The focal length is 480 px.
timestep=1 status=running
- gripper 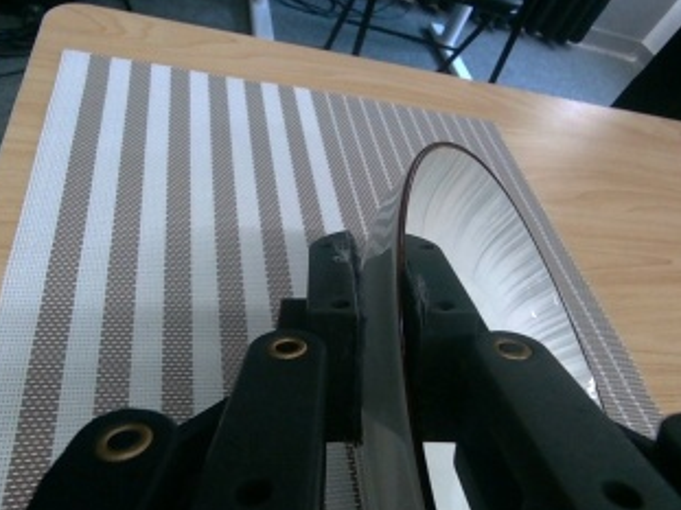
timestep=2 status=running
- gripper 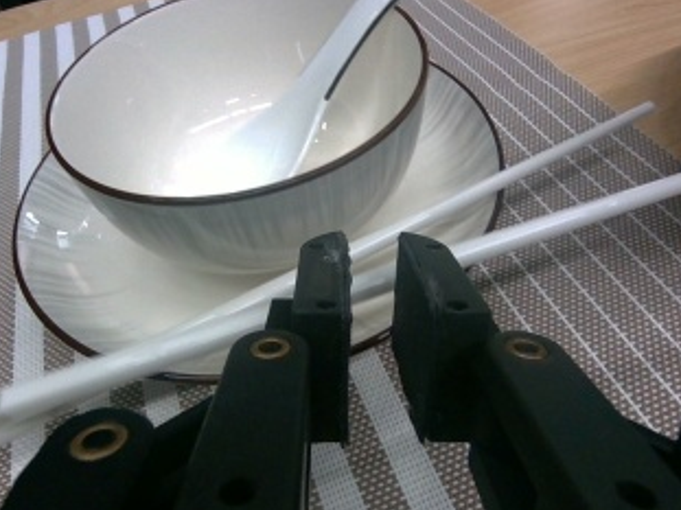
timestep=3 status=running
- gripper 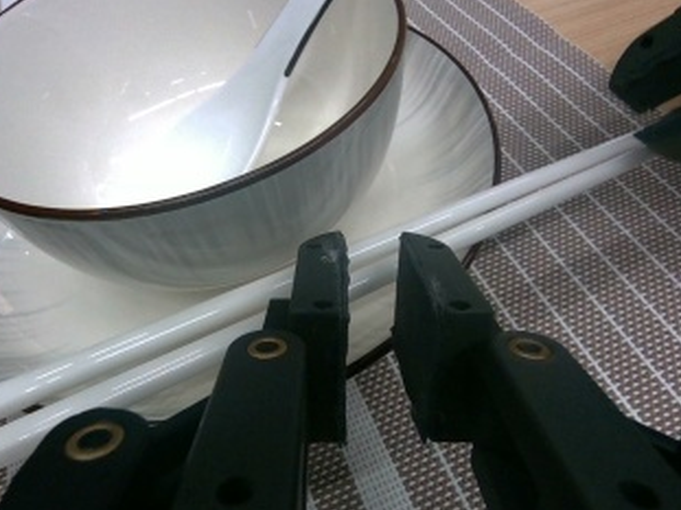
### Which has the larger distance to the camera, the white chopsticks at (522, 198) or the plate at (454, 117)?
plate

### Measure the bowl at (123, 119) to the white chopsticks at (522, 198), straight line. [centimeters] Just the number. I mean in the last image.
12.4

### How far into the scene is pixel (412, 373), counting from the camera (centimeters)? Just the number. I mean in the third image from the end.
7.9

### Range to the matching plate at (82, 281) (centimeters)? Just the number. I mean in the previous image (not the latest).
16.6

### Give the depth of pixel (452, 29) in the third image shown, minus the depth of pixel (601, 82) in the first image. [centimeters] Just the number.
-198.1

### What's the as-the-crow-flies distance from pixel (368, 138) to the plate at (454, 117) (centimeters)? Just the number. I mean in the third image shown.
7.2

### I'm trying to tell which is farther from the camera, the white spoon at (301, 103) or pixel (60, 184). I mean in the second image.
pixel (60, 184)

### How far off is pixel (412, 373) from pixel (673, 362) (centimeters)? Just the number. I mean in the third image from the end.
26.8

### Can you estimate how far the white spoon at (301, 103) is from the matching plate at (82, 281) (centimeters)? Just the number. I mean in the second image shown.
10.0

